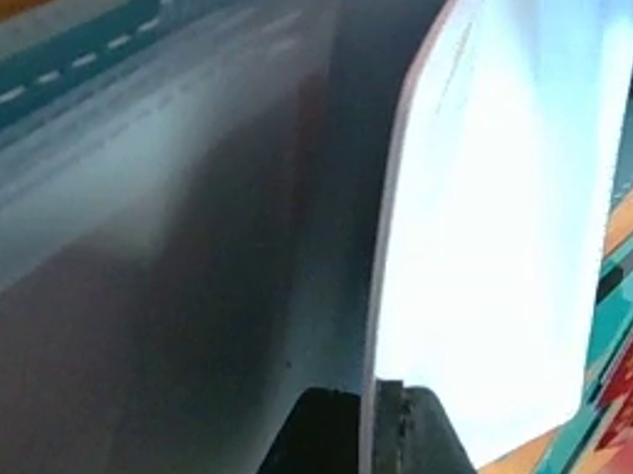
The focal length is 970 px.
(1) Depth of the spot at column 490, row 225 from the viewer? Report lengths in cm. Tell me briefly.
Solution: Depth: 12.6 cm.
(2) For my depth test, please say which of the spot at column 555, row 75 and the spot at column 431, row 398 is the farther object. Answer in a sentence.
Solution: The more distant is the spot at column 555, row 75.
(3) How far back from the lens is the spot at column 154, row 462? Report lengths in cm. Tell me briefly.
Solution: Depth: 10.2 cm.
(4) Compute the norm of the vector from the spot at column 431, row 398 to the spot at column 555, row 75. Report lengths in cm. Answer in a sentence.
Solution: I'd say 5.0 cm.
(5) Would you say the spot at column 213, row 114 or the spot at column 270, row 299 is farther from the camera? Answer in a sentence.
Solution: That's the spot at column 270, row 299.
